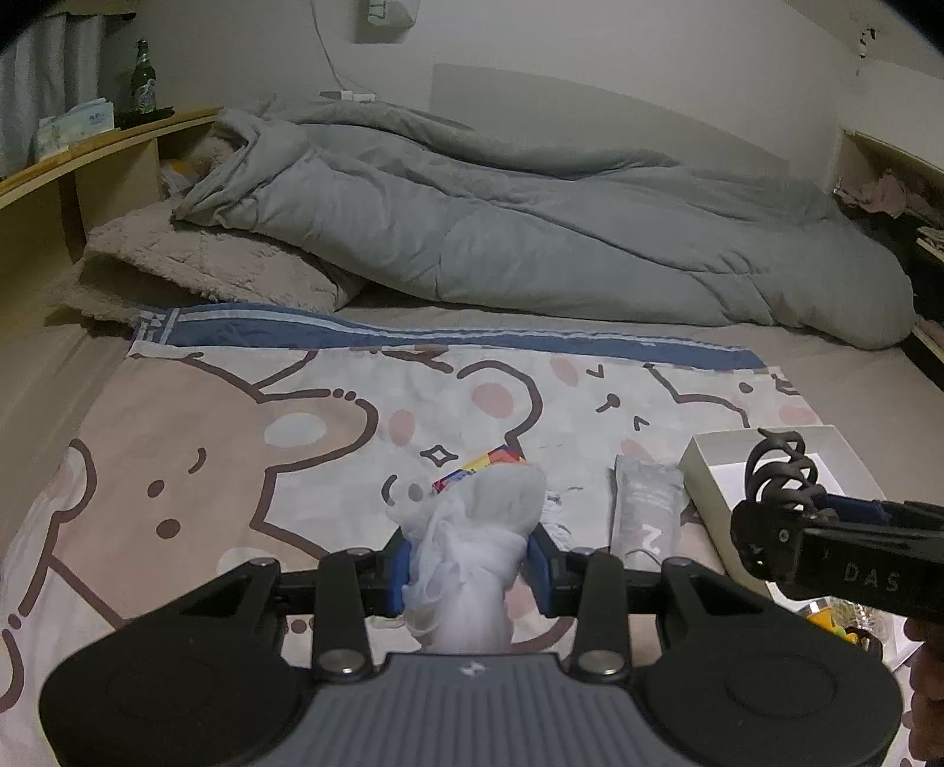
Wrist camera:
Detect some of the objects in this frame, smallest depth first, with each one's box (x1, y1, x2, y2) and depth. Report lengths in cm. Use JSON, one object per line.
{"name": "gray plastic pouch", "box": [610, 455, 688, 571], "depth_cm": 39.1}
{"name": "beige pillow", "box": [55, 198, 365, 322], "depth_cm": 44.3}
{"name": "white box", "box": [680, 425, 919, 669], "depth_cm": 45.7}
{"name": "gray comforter", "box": [176, 102, 914, 348], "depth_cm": 63.7}

